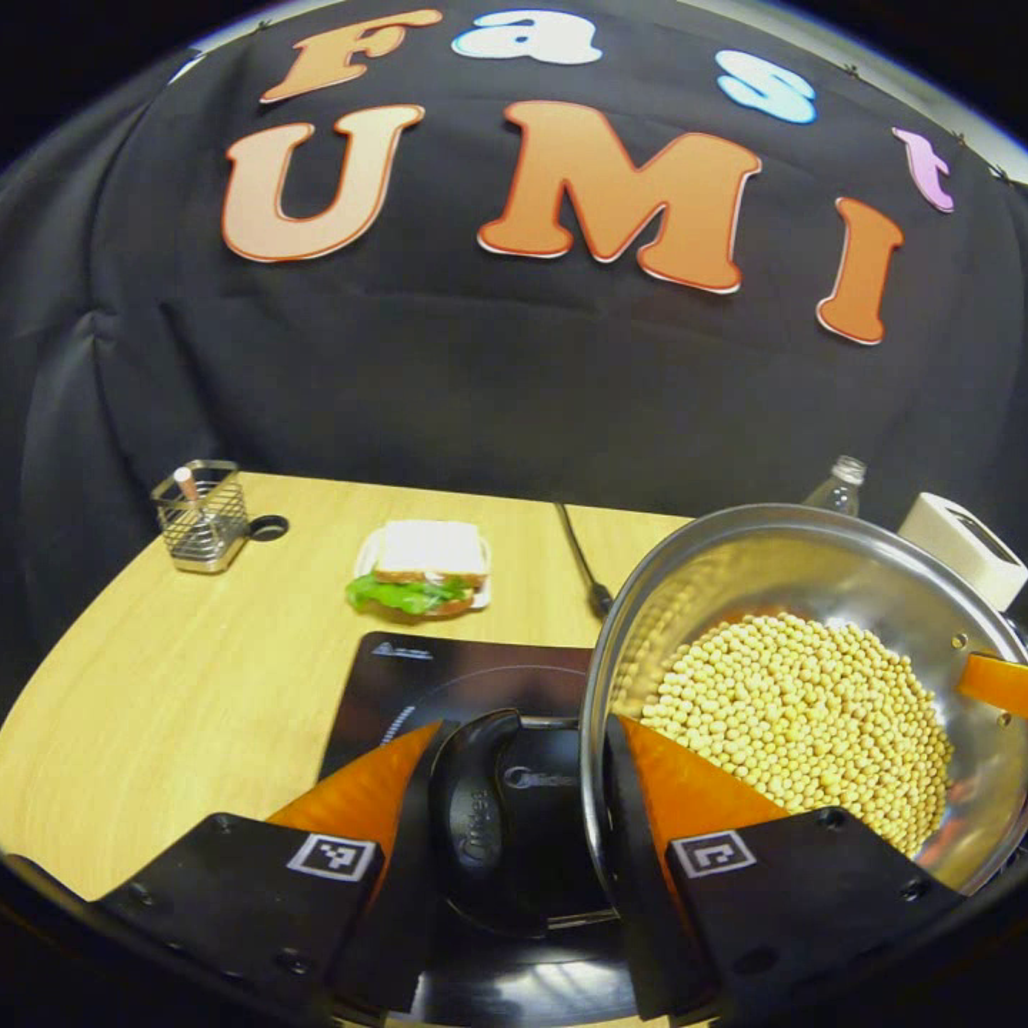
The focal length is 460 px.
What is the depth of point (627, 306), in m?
0.547
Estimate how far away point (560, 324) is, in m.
0.565
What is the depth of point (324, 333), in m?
0.574
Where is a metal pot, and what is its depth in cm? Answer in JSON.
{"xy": [793, 558], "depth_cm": 20.9}
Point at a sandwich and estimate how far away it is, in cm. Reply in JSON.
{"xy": [431, 568], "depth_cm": 41.1}
